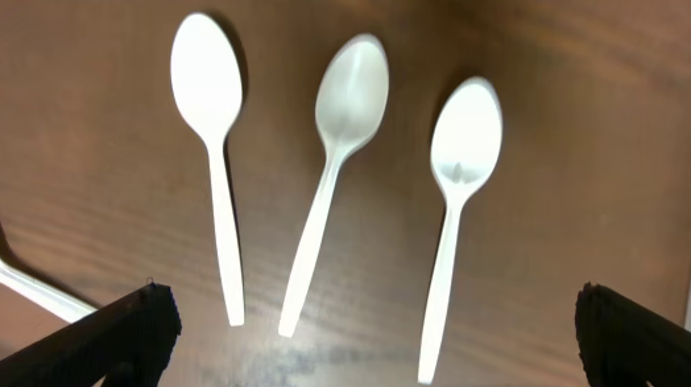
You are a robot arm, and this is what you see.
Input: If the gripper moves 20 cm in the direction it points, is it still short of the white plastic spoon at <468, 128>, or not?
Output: no
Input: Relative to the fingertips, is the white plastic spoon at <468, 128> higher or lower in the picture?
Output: higher
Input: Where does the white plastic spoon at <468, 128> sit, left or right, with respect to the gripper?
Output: right
